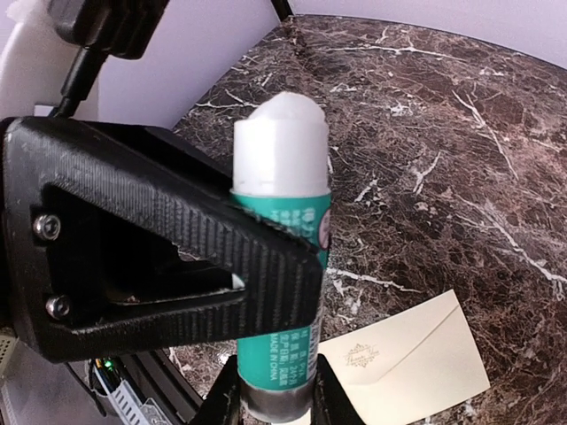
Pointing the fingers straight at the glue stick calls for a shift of 0.1 cm right and 7.5 cm up.
